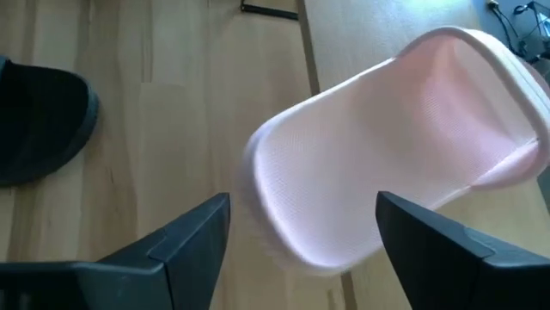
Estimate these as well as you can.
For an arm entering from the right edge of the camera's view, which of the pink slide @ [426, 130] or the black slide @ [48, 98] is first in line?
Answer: the pink slide
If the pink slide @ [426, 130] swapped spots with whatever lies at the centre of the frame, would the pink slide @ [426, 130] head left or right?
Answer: left
